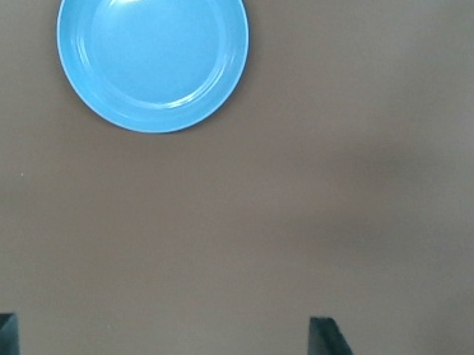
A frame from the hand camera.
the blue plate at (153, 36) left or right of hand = left
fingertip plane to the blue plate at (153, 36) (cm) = 38.1
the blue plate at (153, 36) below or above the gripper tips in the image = above
